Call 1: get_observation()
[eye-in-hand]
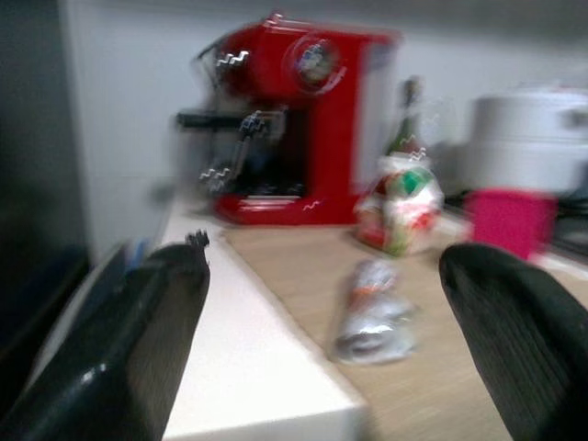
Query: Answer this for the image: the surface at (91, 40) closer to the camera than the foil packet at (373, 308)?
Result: No
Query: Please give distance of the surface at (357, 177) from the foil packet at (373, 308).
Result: 31.5 cm
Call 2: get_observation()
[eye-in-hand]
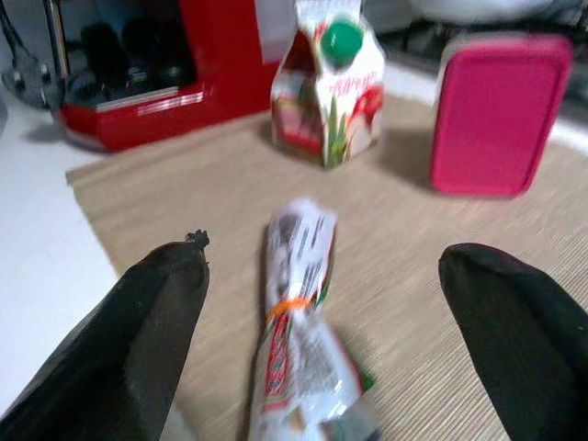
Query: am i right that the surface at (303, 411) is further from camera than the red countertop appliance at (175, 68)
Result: No
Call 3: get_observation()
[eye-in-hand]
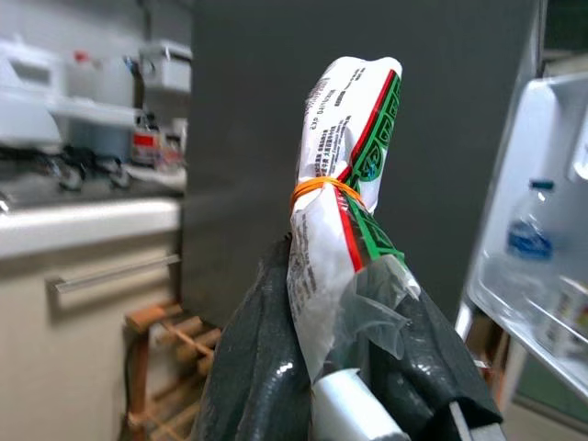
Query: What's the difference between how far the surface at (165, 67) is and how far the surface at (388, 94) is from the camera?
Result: 87.7 cm
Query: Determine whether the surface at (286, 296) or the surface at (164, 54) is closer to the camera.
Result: The surface at (286, 296)
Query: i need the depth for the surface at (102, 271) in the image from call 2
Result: 22.0 cm
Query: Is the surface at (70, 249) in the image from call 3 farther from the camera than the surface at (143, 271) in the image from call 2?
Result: Yes
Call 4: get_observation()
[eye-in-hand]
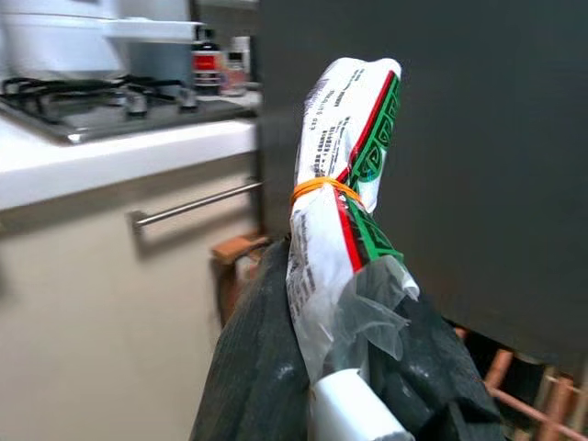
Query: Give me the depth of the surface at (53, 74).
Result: 61.6 cm
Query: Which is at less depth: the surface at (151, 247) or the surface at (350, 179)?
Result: The surface at (350, 179)
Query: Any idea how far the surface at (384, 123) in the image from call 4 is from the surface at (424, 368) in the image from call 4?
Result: 7.4 cm
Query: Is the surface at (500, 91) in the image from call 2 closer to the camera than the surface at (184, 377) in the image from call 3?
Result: Yes
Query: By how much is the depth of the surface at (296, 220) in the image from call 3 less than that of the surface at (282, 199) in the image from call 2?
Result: 17.9 cm
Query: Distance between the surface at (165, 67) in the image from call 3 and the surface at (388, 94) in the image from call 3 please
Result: 102.3 cm
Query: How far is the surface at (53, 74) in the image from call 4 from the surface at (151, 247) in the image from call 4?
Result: 38.0 cm
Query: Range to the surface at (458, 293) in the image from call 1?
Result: 9.1 cm
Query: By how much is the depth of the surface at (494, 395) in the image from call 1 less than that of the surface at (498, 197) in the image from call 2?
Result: 16.0 cm
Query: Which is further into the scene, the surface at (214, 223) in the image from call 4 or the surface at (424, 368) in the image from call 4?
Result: The surface at (214, 223) in the image from call 4
